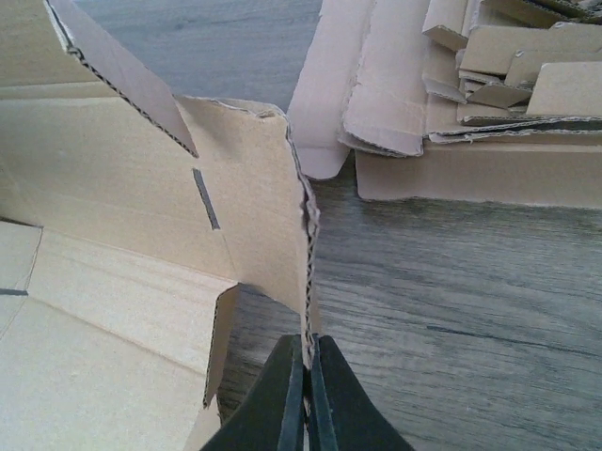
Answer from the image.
Please tell me the depth of the point at (483, 48) as seen from the camera.
1: 0.322 m
2: 0.141 m
3: 0.093 m
4: 0.213 m
4: 0.213 m

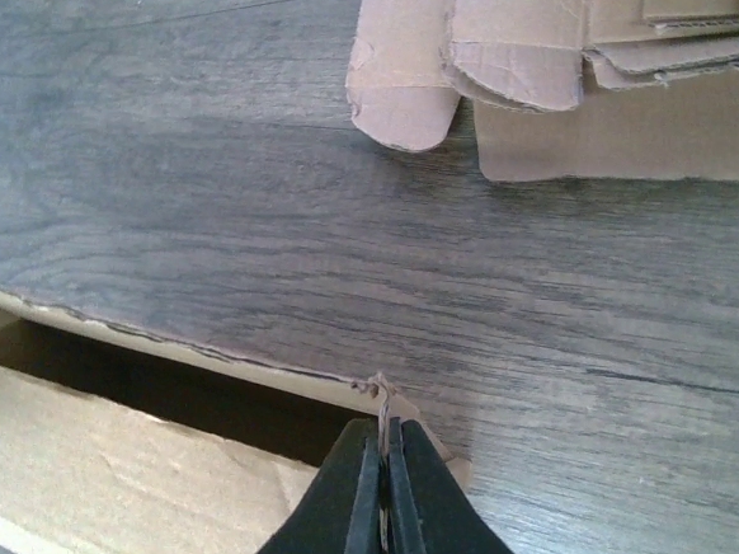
Please tell me the depth of the point at (507, 452) as seen from the camera.
1: 0.194 m
2: 0.334 m
1: 0.194 m

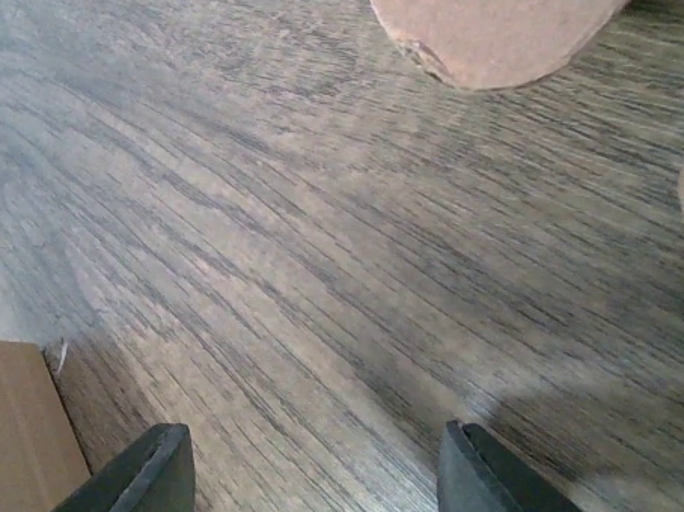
Please tell me the depth of the point at (18, 54) as seen from the camera.
1: 2.240 m
2: 0.232 m
3: 1.051 m
4: 0.494 m
2: 0.232 m

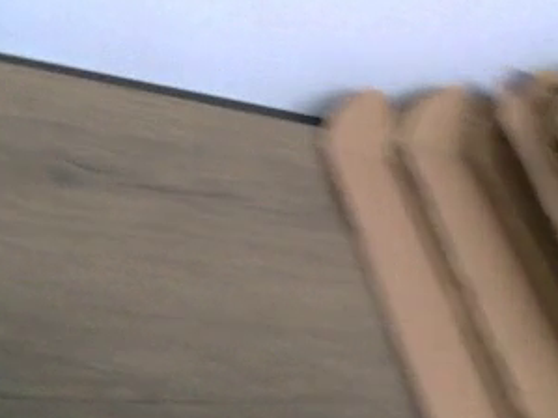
Please tell me the depth of the point at (301, 372) as seen from the camera.
1: 0.140 m
2: 0.225 m
3: 0.364 m
4: 0.587 m
3: 0.364 m

